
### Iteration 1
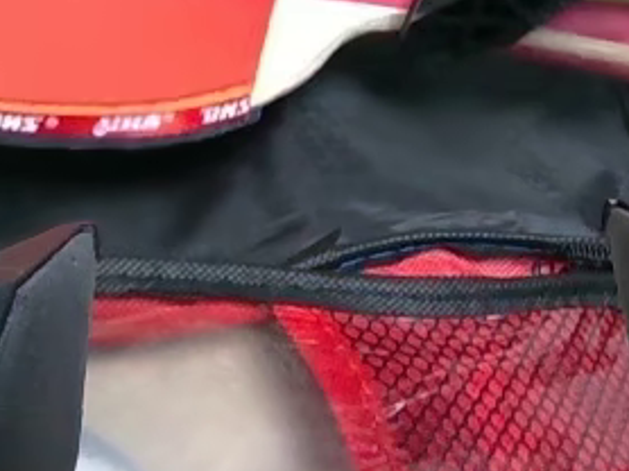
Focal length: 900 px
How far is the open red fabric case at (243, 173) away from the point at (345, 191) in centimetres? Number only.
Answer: 2.9
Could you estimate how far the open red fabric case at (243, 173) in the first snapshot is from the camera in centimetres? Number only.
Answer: 25.3

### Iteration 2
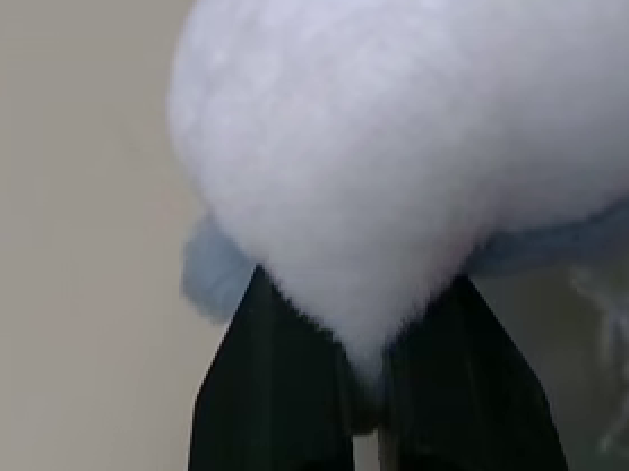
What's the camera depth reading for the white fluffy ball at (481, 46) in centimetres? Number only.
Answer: 8.9
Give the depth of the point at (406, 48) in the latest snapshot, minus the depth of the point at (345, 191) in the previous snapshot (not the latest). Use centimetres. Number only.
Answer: -16.2
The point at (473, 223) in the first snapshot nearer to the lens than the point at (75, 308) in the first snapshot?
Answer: No.

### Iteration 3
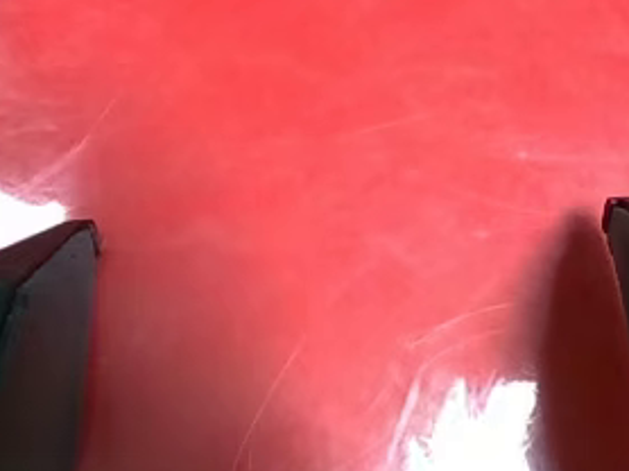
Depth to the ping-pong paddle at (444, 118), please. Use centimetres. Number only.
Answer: 13.6
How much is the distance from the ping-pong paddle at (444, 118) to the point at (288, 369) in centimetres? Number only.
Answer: 4.6
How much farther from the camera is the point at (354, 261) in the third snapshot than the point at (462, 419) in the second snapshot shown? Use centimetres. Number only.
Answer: 4.0
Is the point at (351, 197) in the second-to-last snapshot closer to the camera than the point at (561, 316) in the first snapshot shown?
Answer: Yes.
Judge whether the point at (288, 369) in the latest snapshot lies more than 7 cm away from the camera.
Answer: Yes.
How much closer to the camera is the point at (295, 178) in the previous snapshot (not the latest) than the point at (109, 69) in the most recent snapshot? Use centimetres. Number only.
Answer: 4.0
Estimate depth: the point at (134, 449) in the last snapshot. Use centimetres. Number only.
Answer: 11.7
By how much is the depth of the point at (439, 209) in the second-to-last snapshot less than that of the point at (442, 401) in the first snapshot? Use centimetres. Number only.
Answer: 12.0
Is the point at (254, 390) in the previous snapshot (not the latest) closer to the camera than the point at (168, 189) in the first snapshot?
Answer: Yes.
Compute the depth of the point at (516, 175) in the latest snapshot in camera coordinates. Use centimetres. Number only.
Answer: 13.3
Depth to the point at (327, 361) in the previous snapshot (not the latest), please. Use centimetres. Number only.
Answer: 9.4
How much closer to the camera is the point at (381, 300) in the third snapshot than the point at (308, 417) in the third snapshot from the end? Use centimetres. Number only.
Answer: 9.0
